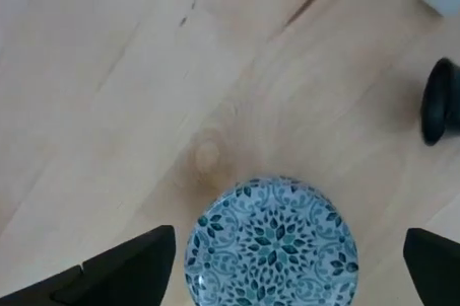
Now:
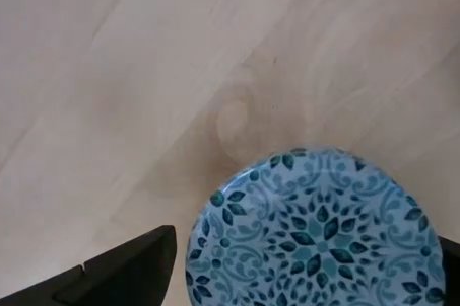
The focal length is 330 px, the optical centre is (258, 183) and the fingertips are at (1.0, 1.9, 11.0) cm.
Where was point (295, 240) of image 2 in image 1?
[258, 242]
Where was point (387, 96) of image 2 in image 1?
[319, 131]
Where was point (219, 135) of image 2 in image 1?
[198, 167]
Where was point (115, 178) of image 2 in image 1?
[118, 206]
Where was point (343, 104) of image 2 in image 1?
[288, 139]
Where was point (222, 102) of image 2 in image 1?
[199, 143]
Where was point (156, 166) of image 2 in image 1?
[151, 195]
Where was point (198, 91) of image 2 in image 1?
[180, 136]
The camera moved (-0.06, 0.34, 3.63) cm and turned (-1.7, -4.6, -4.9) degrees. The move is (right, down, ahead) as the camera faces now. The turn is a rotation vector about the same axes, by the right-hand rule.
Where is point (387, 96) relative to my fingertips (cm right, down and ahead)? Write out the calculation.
Match in image 1: (319, 131)
Lens distortion: small
Without the rotation = (319, 131) rotated by (1.7, 4.6, 4.9) degrees = (352, 127)
Disparity in x = 352 − 387 = -35 px
Pixels from centre = 352 − 258 = 94 px
Depth = (focal length × move right − pixels from centre × move ahead) ÷ disparity = (330 × (-0.06) − 94 × 3.63) ÷ (-35) = (-19.8 − 341.22) ÷ (-35) = -361.02 ÷ (-35) = 10.3 cm
Right of the camera = (x − centre x) × depth ÷ focal length = (387 − 258) × 10.3 ÷ 330 = 4.0 cm
Down from the camera = (y − centre y) × depth ÷ focal length = (96 − 183) × 10.3 ÷ 330 = -2.7 cm
Offset = (right, down, depth) − fingertips = (4.0, -2.7, 10.3) − (1.0, 1.9, 11.0) = (3.0, -4.6, -0.7) cm
Between the fingers? no
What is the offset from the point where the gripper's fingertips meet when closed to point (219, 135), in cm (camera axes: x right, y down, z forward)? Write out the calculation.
Match in image 1: (198, 167)
Lens distortion: small
Without the rotation = (198, 167) rotated by (1.7, 4.6, 4.9) degrees = (227, 154)
Disparity in y = 154 − 135 = 19 px
Pixels from centre = 154 − 183 = -29 px
Depth = (focal length × move down − pixels from centre × move ahead) ÷ disparity = (330 × 0.34 − (-29) × 3.63) ÷ 19 = (112.2 − (-105.27)) ÷ 19 = 217.47 ÷ 19 = 11.4 cm
Right of the camera = (x − centre x) × depth ÷ focal length = (219 − 258) × 11.4 ÷ 330 = -1.3 cm
Down from the camera = (y − centre y) × depth ÷ focal length = (135 − 183) × 11.4 ÷ 330 = -1.7 cm
Offset = (right, down, depth) − fingertips = (-1.3, -1.7, 11.4) − (1.0, 1.9, 11.0) = (-2.3, -3.6, 0.4) cm
Between the fingers? no
